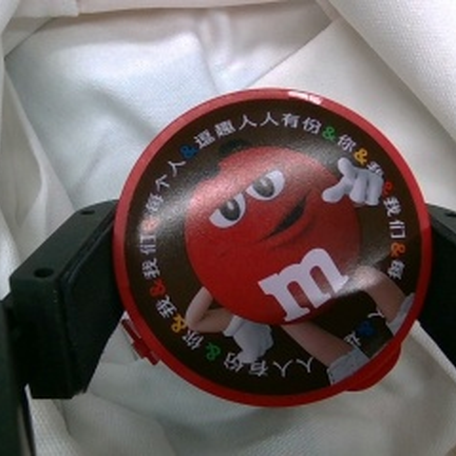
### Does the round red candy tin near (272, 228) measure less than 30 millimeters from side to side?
nope

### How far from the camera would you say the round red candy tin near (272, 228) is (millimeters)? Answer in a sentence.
From the viewpoint of this photo, the round red candy tin near (272, 228) is 76 millimeters away.

